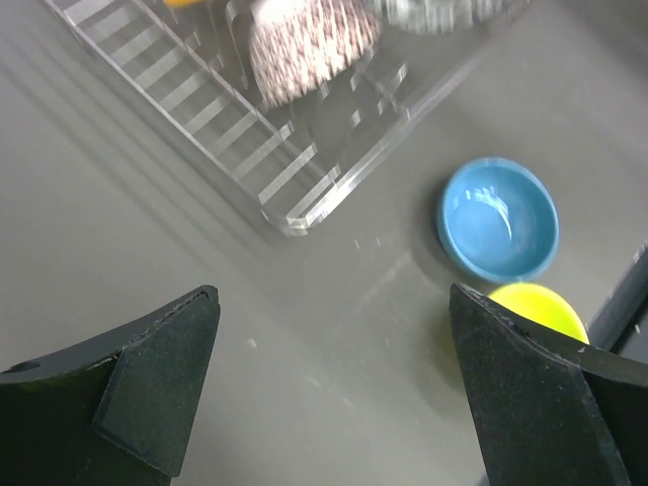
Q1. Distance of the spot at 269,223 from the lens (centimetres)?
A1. 36.4 cm

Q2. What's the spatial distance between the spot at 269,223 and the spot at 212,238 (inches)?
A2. 2.1 in

